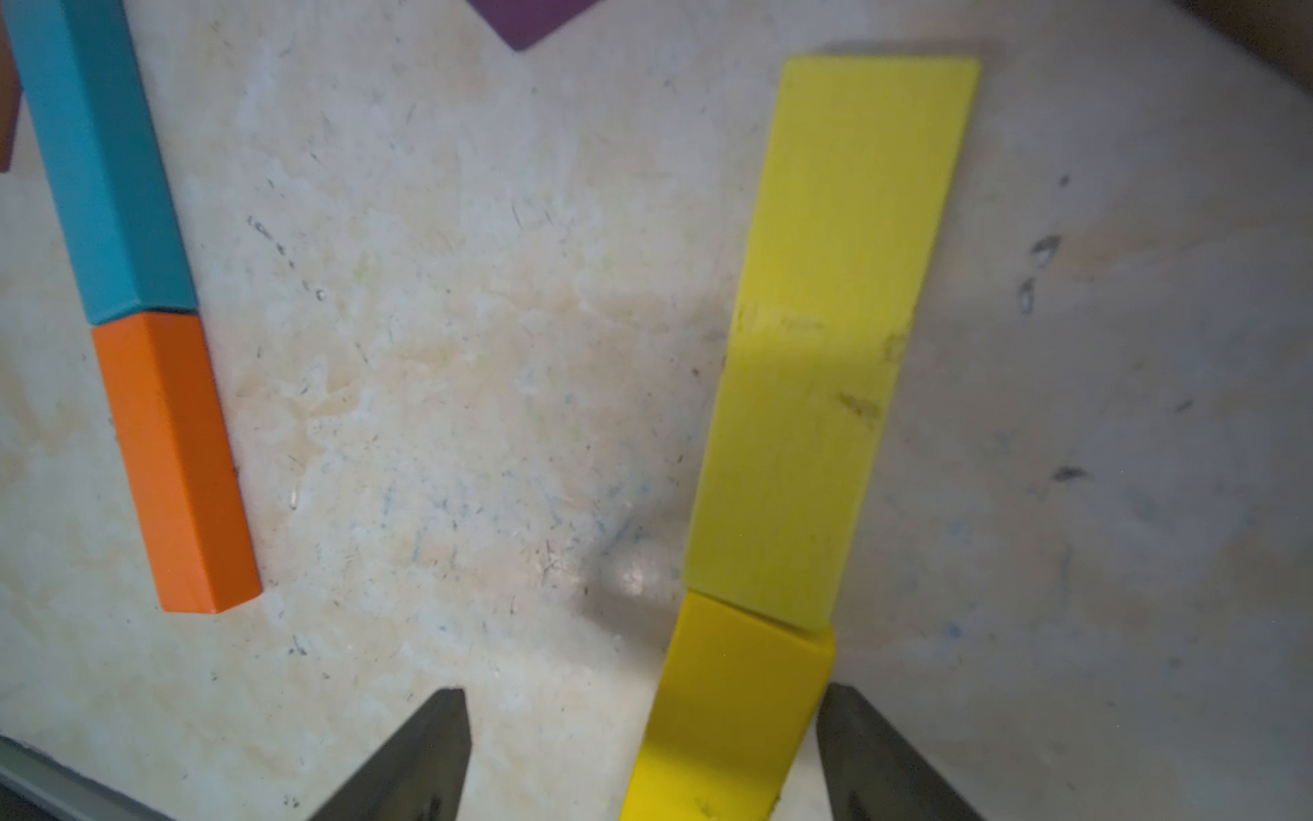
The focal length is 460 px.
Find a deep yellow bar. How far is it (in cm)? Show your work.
Location: (732, 711)
Edges: (654, 703), (799, 746)
Size in the image = sqrt((799 - 654)**2 + (746 - 703)**2) = 151 px
Real size ~ 2.8 cm
Distance from the camera = focal length * real size / size in the image = 460 * 2.8 / 151 = 8.5 cm
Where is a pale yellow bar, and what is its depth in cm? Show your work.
Location: (839, 340)
Edges: (736, 305), (903, 347)
Size in the image = sqrt((903 - 736)**2 + (347 - 305)**2) = 172 px
Real size ~ 2.8 cm
Distance from the camera = focal length * real size / size in the image = 460 * 2.8 / 172 = 7.5 cm
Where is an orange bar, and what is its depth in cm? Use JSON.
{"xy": [178, 462], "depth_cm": 13.8}
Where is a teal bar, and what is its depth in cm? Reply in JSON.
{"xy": [100, 156], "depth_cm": 12.7}
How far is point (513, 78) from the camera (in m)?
0.102
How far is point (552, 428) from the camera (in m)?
0.111
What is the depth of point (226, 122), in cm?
13.1
